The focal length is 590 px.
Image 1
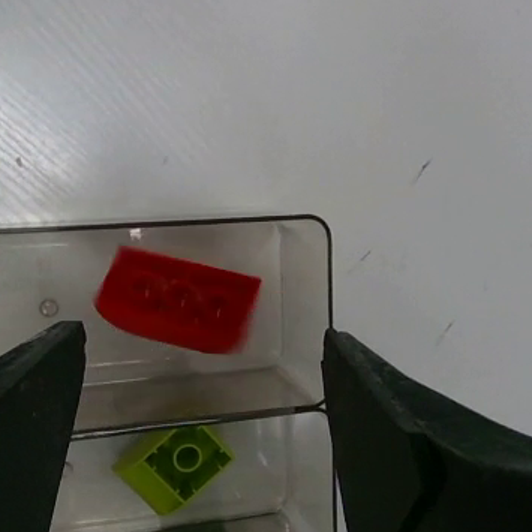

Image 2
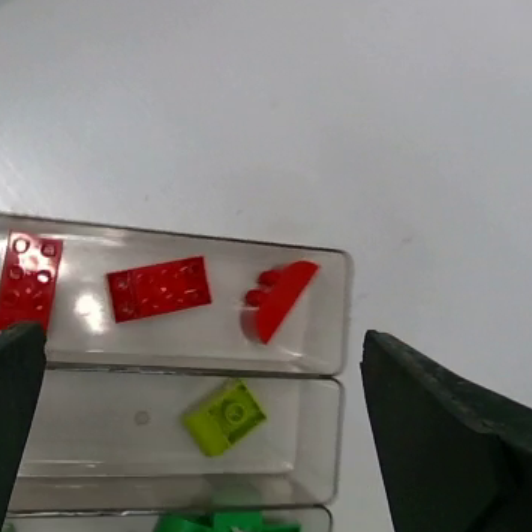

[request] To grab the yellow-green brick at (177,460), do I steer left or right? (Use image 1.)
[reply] left
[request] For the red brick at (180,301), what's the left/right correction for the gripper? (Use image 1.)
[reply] left: 0.013 metres
